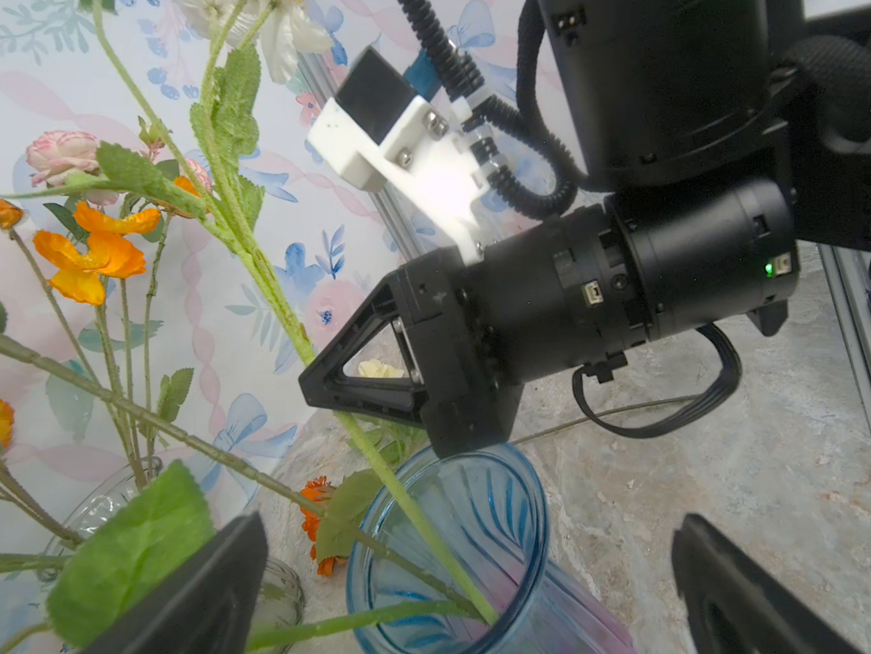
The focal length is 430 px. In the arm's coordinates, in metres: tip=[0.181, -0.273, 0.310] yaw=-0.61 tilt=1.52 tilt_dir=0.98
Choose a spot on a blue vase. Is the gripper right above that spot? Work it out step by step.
Blue vase: pixel (479, 493)
Where the gripper would land: below the image
Offset right in the image ≈ -0.041 m
Offset up in the image ≈ 0.090 m
Image right, in the arm's axes = (cos(yaw), sin(yaw)) = (cos(-0.61), sin(-0.61)) = (0.820, -0.573)
Image up, in the arm's axes = (-sin(yaw), cos(yaw)) = (0.573, 0.820)
Move = offset right × image right + offset up × image up = -0.041 × (0.820, -0.573) + 0.090 × (0.573, 0.820) = (0.018, 0.097) m
New position = tip + move = (0.181, -0.273) + (0.018, 0.097) = (0.199, -0.176) m
Distance to move = √(0.018² + 0.097²) = 0.099 m
Lined up (within 0.02 m)? 0.099 ≥ 0.02, so no
